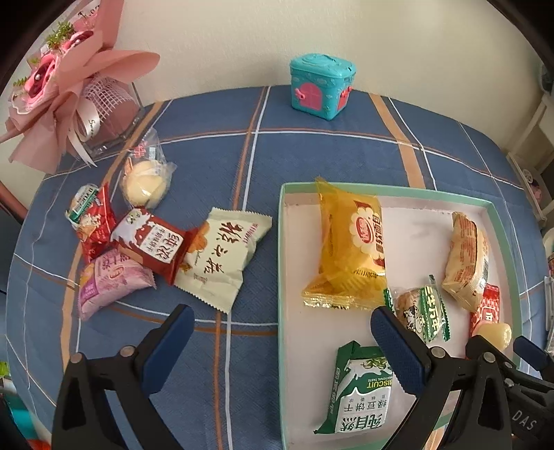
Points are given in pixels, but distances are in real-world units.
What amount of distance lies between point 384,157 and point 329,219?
0.496 ft

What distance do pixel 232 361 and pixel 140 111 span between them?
47.6 cm

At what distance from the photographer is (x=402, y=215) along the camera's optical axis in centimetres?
20.0

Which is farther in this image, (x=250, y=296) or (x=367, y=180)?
(x=367, y=180)

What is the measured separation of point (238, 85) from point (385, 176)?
317 mm

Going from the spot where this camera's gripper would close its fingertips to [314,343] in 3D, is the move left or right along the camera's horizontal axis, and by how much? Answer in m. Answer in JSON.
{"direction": "right", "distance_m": 0.027}

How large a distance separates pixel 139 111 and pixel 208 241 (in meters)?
0.380

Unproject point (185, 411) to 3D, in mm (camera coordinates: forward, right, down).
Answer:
(130, -84, 149)

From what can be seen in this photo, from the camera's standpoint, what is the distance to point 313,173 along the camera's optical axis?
221 millimetres

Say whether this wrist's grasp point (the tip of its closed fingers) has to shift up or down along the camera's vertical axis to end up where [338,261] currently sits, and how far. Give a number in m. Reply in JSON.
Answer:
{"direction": "up", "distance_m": 0.023}

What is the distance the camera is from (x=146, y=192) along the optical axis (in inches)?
7.28

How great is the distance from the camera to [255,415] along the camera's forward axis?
132 mm

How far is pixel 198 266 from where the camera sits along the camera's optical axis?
0.169 meters

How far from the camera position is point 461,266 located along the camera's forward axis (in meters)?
0.148

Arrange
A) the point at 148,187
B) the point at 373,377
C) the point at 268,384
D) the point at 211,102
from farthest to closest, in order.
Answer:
the point at 211,102 → the point at 148,187 → the point at 268,384 → the point at 373,377

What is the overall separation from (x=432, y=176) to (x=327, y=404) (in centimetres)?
29.0

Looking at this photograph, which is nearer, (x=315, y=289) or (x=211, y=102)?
(x=315, y=289)

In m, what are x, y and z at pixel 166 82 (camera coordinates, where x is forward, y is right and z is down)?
(0.288, -0.228, -0.323)

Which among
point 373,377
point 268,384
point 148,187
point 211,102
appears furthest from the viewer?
point 211,102

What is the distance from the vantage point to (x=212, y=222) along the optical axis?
0.597 feet

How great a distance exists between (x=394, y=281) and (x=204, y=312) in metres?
0.173

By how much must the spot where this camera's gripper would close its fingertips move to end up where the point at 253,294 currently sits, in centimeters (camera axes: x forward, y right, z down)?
(4.5, -2.3, 0.9)

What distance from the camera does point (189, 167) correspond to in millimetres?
232

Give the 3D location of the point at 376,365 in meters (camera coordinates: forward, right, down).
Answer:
(0.122, 0.068, 0.087)

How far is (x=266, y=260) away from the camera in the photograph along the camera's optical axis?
18.7cm

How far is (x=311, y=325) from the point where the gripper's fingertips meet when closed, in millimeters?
51

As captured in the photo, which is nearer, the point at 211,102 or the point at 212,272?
the point at 212,272
